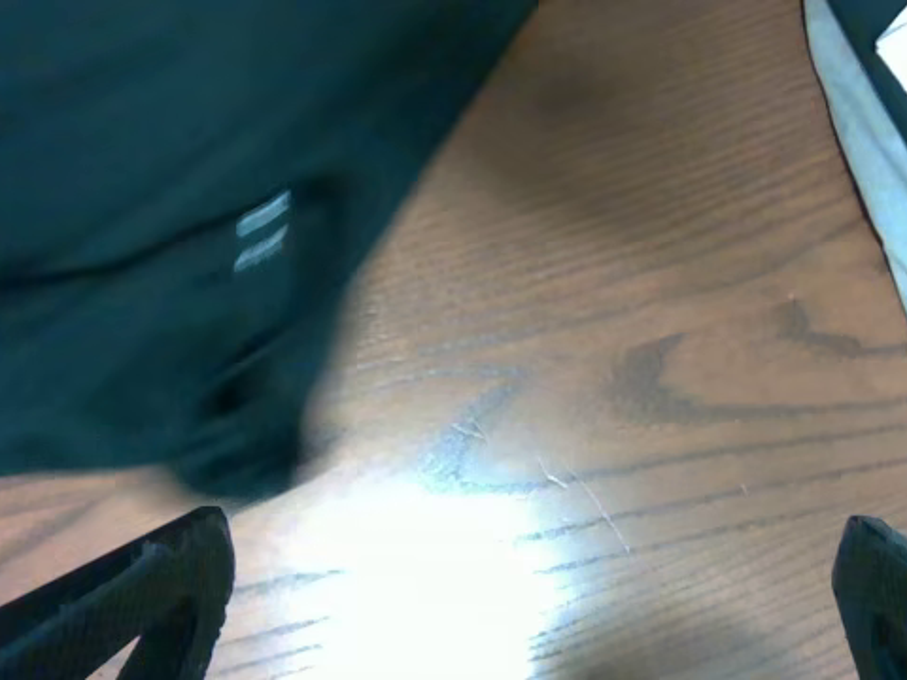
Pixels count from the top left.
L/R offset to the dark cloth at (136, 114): 17.8cm to the left
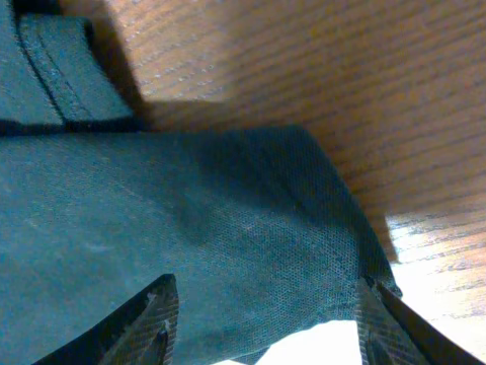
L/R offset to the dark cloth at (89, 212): 6.5cm to the left
